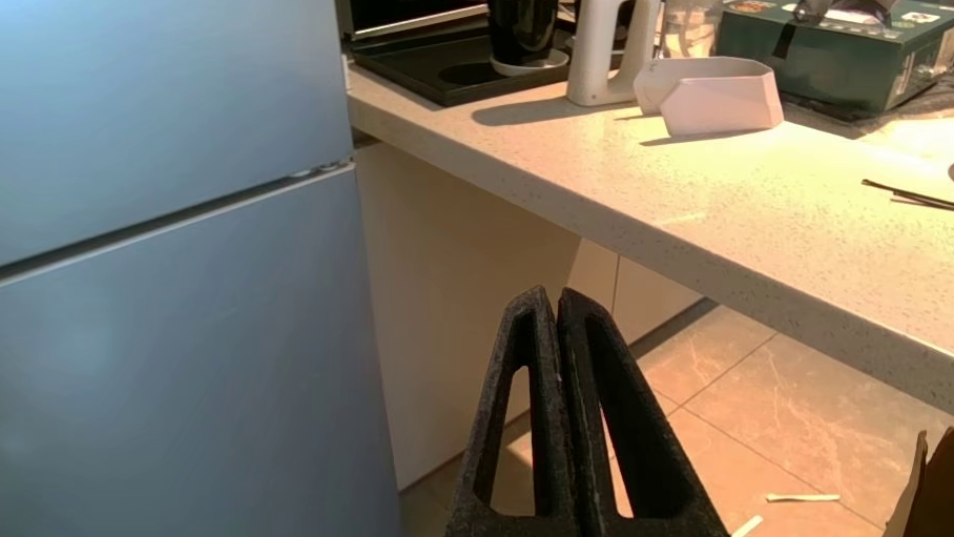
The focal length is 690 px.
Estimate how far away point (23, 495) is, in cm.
71.4
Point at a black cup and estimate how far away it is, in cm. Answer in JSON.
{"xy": [520, 0], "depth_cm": 82.5}
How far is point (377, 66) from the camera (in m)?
0.92
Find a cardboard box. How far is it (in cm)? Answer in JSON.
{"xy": [861, 65], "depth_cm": 73.3}
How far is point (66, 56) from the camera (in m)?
0.57
